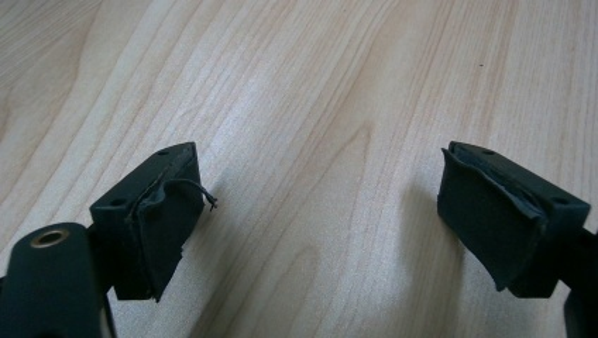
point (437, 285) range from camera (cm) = 9.1
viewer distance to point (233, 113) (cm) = 11.6
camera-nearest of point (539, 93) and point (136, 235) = point (136, 235)
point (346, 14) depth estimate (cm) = 13.8
